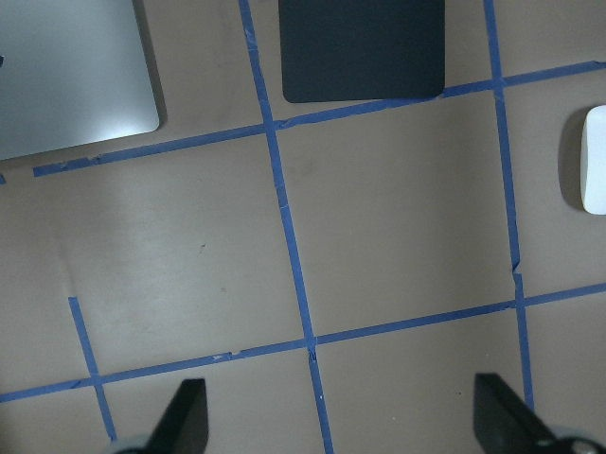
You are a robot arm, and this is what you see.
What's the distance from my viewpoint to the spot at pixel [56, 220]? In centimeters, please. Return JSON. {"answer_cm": 46.0}
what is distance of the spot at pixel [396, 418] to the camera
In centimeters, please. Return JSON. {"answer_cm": 51.2}
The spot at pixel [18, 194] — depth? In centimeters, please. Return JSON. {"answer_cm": 45.4}
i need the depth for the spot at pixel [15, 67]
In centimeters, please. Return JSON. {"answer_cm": 42.7}
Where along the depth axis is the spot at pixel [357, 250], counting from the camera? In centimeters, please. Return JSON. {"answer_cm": 47.4}
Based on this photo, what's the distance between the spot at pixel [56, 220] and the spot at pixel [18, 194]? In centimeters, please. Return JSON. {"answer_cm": 4.6}
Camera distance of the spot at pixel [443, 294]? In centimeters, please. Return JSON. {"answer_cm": 48.6}
